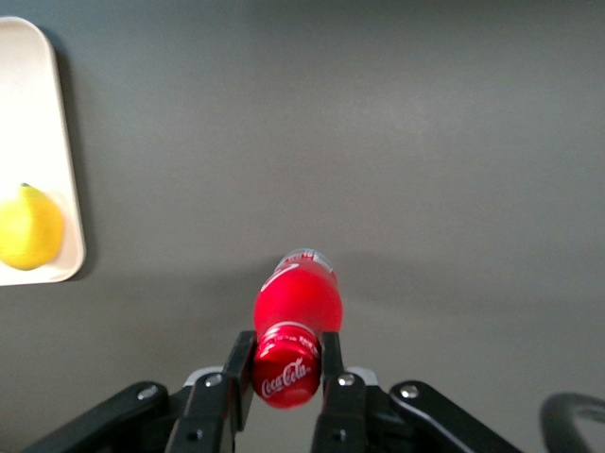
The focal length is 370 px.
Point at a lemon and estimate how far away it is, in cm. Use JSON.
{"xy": [30, 217], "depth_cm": 33.7}
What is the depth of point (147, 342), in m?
0.397
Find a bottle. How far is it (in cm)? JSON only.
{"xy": [299, 306], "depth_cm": 17.3}
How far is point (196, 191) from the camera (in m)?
0.378
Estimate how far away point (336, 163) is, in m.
0.373
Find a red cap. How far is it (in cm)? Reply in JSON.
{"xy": [286, 372], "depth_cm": 13.4}
